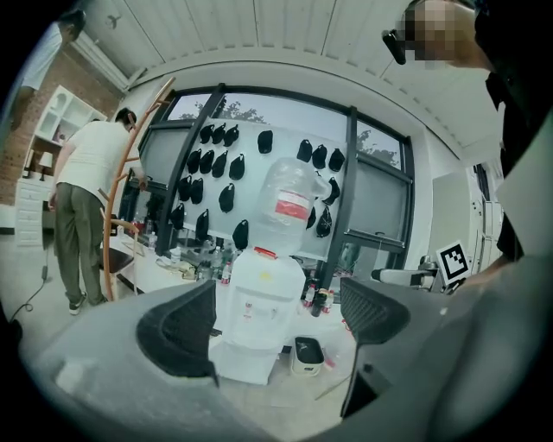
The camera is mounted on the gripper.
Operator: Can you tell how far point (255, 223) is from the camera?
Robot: 56.8 centimetres
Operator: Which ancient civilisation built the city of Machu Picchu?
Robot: The Inca civilisation
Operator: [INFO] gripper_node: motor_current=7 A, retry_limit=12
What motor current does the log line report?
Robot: 7 A
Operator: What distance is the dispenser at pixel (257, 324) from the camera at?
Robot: 49.8 centimetres
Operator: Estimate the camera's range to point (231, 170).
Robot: 115.0 centimetres
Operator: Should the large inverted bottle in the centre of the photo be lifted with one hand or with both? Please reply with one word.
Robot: Both
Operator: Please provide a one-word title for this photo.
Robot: Workspace
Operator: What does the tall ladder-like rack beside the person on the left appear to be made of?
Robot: It appears to be made of wood.
